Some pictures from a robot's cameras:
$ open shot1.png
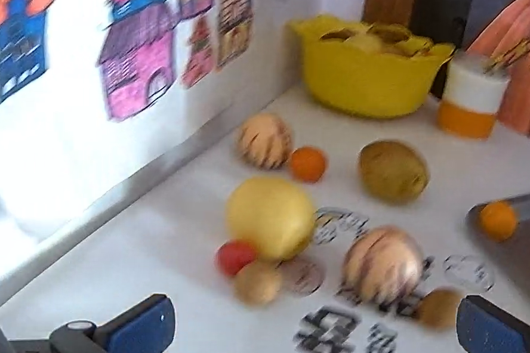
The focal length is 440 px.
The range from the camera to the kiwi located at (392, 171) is 37 cm.
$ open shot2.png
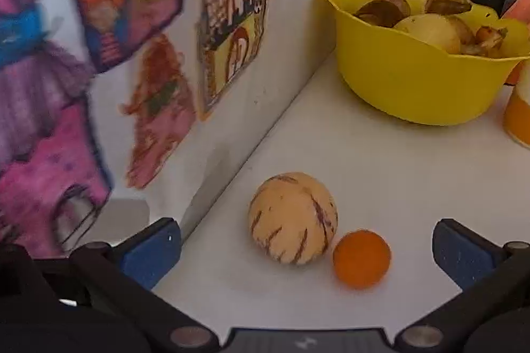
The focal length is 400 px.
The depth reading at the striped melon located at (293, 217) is 20 cm.
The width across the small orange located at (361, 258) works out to 4 cm.
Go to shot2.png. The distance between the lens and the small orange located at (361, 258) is 21 cm.
